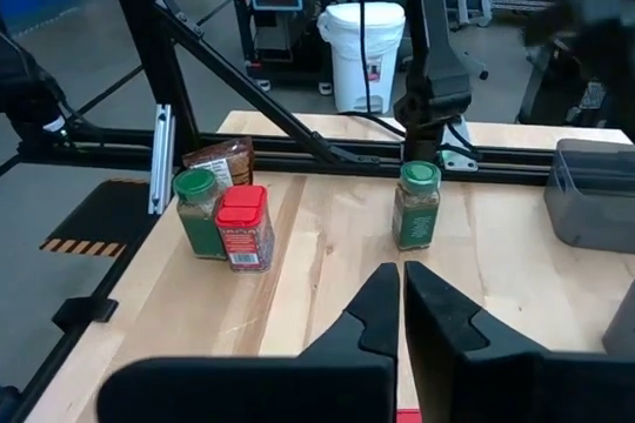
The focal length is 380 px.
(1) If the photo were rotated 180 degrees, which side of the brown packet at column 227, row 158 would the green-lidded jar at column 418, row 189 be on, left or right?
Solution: Left.
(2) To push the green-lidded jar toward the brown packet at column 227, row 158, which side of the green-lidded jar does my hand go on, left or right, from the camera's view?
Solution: Right.
